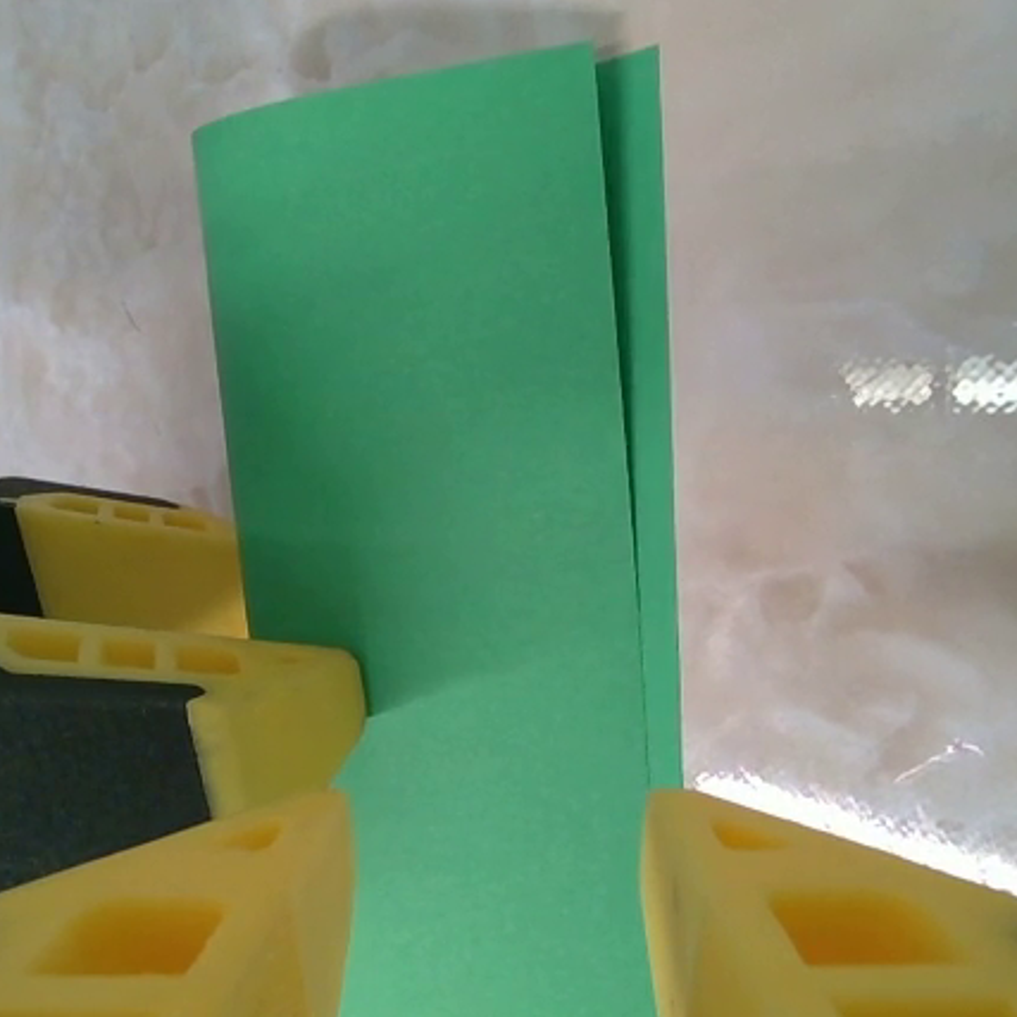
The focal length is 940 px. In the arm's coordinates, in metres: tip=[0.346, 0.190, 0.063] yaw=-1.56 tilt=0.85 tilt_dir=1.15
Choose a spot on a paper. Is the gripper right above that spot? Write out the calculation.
Paper: at (422, 375)
Where the gripper would land: (778, 693)
Error right in the picture: about -0.053 m
Error up in the picture: about 0.045 m
Picture right, in the arm's axes = (cos(yaw), sin(yaw)) = (cos(-1.56), sin(-1.56)) = (0.011, -1.000)
Picture up, in the arm's axes = (-sin(yaw), cos(yaw)) = (1.000, 0.011)
Move = error right * picture right + error up * picture up = -0.053 * (0.011, -1.000) + 0.045 * (1.000, 0.011) = (0.044, 0.053) m
New position = tip + move = (0.346, 0.190) + (0.044, 0.053) = (0.390, 0.243) m
Distance to move = sqrt(0.044^2 + 0.053^2) = 0.069 m
Lined up (within 0.02 m)? 0.069 >= 0.02, so no
